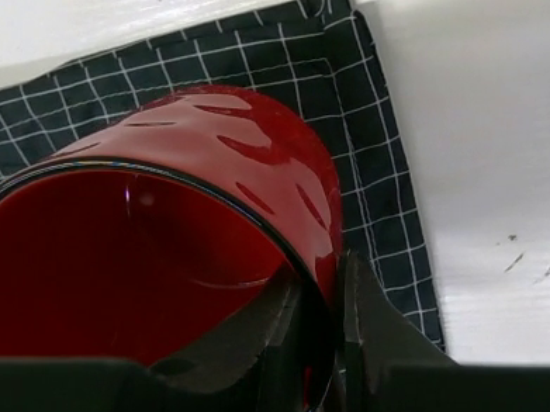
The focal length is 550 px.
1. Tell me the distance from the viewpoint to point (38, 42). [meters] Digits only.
0.251
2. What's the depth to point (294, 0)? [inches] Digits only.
8.2
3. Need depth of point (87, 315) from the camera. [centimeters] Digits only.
16.5
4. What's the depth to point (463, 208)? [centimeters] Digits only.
22.0
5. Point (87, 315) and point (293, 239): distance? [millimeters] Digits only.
77
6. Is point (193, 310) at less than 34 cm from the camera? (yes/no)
Yes.
